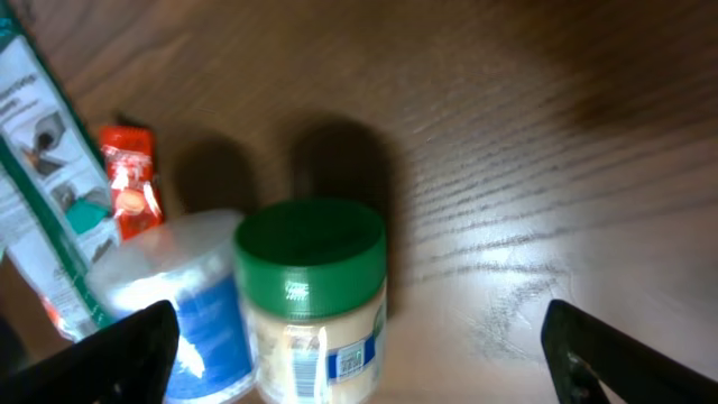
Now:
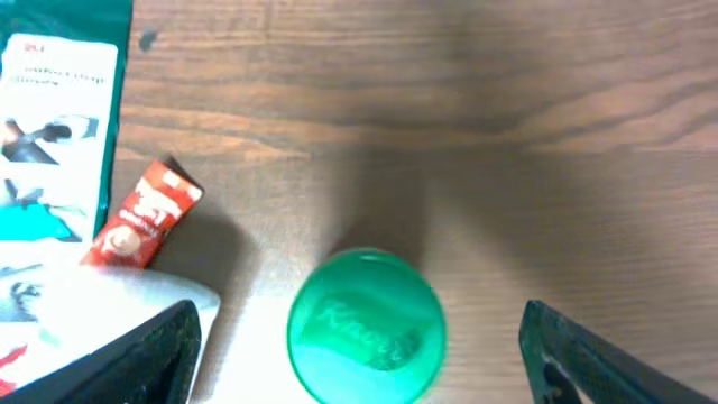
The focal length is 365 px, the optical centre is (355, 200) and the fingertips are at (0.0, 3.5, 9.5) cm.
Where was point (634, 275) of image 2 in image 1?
out of view
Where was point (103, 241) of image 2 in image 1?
[118, 210]
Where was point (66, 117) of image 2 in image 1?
[39, 124]
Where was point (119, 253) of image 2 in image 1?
[134, 214]
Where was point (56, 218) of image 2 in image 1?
[91, 206]
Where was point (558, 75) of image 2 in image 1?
out of view
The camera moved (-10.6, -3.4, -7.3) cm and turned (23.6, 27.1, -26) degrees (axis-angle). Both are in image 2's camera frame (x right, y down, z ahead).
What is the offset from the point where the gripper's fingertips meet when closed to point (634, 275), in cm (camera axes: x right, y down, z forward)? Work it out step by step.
In image 1: out of view, so can't triangulate
Estimated depth ≈ 23.0 cm
Right of the camera ≈ 17.8 cm
Down from the camera ≈ 4.8 cm
Offset = (right, down, depth) - fingertips = (17.8, 4.8, 23.0) - (0.0, 3.5, 9.5) = (17.8, 1.3, 13.5) cm
Would the fingertips close on that exact spot? no
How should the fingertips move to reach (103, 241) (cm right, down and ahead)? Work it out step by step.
In image 1: (118, 210)
Lens distortion: small
Without the rotation = (118, 210) rotated by (-23.6, -27.1, 26) degrees = (-300, 179)
Disparity in x = -300 - 103 = -403 px
Pixels from centre = -300 - 355 = -655 px
Depth = (focal length · move right - pixels from centre · move ahead) / disparity = (365 · (-10.6) - (-655) · (-7.3)) / (-403) = (-3869 - 4781.5) / (-403) = -8650.5 / (-403) = 21.5 cm
Right of the camera ≈ -15.0 cm
Down from the camera ≈ 2.5 cm
Offset = (right, down, depth) - fingertips = (-15.0, 2.5, 21.5) - (0.0, 3.5, 9.5) = (-15.0, -1.0, 12.0) cm
Would the fingertips close on that exact spot? no
